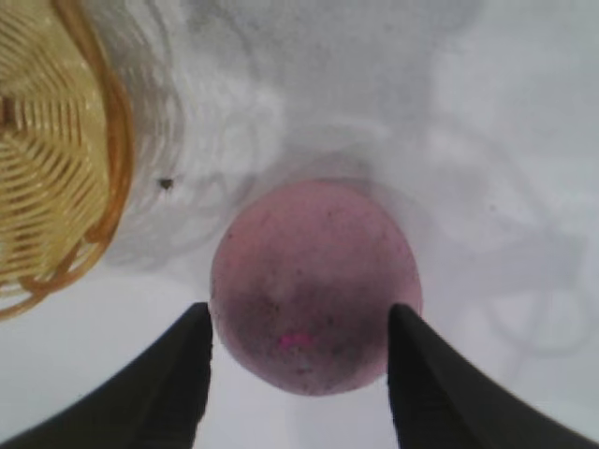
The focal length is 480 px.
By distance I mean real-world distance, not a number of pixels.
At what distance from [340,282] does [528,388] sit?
10.0 cm

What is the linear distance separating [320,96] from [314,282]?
5.9 cm

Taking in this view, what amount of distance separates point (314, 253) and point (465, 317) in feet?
0.24

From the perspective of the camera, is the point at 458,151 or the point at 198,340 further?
the point at 458,151

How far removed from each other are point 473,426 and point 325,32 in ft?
0.36

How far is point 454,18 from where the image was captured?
135 mm

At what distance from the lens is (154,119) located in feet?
0.49

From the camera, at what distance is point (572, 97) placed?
0.455 ft

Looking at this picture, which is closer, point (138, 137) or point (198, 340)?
point (198, 340)

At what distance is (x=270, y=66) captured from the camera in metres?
0.14

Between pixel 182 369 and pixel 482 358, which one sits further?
pixel 482 358

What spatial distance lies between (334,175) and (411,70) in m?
0.04

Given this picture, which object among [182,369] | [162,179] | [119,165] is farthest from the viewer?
[162,179]

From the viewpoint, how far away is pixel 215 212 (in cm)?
16.0

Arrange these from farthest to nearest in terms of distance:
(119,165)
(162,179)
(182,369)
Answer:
(162,179), (119,165), (182,369)

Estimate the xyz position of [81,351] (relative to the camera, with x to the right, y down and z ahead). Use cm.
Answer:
(-8.3, 5.2, 18.3)

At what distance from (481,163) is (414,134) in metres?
0.02

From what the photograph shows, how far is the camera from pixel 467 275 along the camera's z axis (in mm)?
159

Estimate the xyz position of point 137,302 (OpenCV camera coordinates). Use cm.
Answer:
(-6.0, 3.2, 17.4)

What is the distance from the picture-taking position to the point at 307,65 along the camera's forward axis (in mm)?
142

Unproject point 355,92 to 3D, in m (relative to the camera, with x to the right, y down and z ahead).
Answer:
(0.016, -0.036, 0.143)

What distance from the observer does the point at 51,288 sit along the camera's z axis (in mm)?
134

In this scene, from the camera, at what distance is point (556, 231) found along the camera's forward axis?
0.15m
